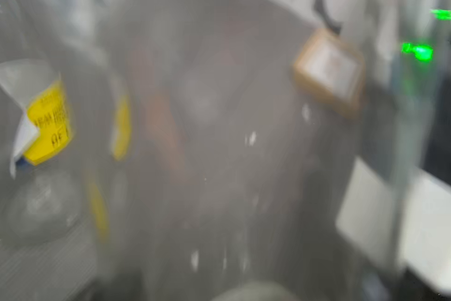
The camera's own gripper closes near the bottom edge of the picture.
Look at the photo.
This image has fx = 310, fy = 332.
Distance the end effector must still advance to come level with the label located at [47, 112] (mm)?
98 mm

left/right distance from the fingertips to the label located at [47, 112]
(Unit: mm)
left by 128 mm

